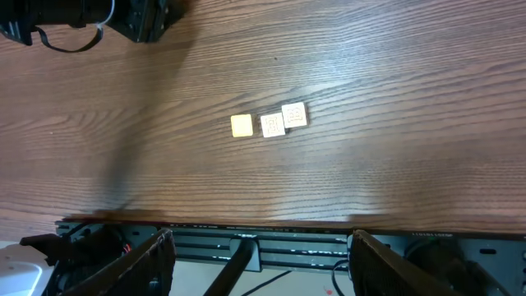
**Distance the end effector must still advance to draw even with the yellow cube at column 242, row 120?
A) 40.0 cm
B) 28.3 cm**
B

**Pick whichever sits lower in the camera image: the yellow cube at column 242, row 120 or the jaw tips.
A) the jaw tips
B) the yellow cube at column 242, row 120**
A

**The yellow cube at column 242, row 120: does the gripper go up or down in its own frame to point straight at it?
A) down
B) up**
A

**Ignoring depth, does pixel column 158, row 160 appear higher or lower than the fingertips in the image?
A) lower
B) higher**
B

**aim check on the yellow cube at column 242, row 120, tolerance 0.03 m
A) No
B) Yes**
A

